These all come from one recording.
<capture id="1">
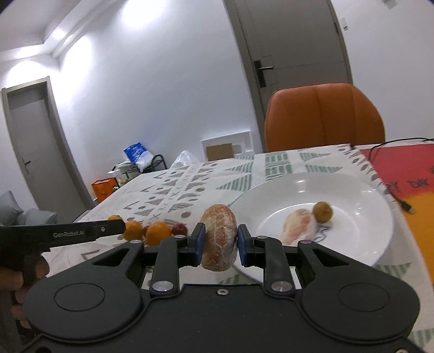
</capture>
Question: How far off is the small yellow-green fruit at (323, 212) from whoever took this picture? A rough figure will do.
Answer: 23 cm

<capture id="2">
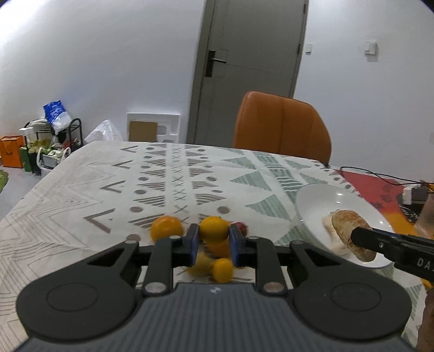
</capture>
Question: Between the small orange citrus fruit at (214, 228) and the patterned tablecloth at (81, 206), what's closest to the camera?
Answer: The small orange citrus fruit

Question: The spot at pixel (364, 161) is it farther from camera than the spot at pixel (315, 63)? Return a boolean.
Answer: False

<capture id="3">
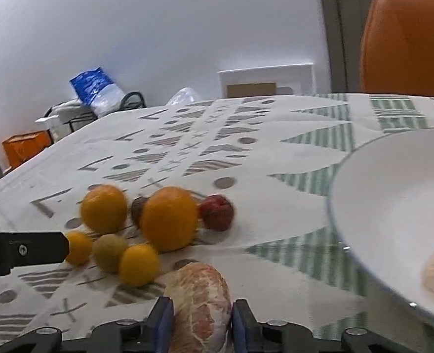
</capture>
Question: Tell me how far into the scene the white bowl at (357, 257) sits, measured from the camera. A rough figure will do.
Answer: 15 cm

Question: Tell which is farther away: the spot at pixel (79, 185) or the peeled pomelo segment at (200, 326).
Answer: The spot at pixel (79, 185)

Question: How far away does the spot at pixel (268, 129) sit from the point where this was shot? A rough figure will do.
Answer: 40 cm

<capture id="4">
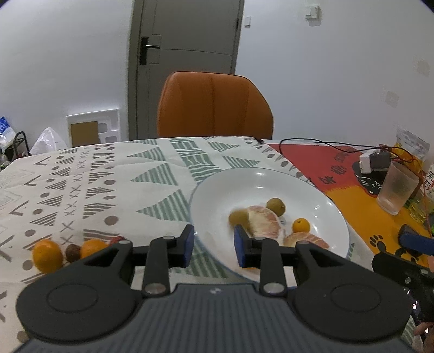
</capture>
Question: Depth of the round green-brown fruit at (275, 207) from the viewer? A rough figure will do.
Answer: 27 cm

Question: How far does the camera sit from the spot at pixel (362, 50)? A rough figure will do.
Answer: 55 cm

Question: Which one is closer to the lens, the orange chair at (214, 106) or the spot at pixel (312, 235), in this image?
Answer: The spot at pixel (312, 235)

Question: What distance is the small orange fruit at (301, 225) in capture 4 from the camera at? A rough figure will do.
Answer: 24 cm

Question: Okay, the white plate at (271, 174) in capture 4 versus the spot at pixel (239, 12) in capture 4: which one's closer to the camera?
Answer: The white plate at (271, 174) in capture 4

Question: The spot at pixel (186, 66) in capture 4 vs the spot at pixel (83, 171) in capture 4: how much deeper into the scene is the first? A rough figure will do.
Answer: 112 cm

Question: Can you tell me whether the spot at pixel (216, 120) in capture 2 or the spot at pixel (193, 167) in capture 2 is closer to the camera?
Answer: The spot at pixel (193, 167) in capture 2

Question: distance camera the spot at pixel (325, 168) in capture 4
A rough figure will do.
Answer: 47 cm

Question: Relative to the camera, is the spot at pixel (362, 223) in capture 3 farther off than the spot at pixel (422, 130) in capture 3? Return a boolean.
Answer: False

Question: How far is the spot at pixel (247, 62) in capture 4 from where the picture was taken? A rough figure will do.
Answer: 140 cm

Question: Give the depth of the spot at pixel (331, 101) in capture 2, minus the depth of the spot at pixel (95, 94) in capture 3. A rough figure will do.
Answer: -76 cm

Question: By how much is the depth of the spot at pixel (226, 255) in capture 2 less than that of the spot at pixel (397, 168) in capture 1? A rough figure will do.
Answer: 8 cm

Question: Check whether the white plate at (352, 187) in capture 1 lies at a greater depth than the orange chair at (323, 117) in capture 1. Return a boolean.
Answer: False

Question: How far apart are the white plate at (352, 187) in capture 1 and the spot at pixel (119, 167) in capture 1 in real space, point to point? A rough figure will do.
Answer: 222 cm

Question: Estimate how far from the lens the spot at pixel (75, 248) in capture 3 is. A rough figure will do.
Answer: 25 cm

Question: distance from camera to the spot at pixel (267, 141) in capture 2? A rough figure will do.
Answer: 78 cm

